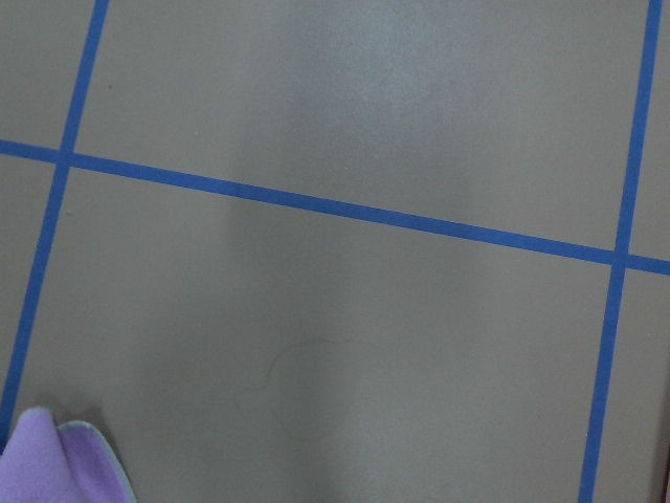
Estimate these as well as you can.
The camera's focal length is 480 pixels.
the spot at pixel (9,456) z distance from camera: 28.7 cm.
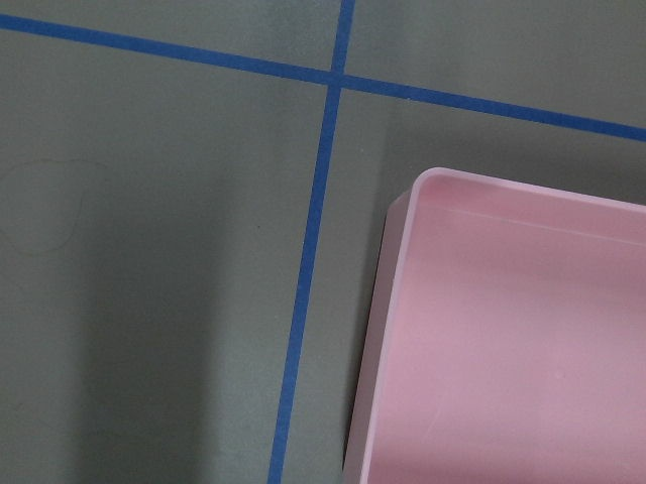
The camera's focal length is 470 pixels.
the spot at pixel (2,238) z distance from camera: 33.1 cm.
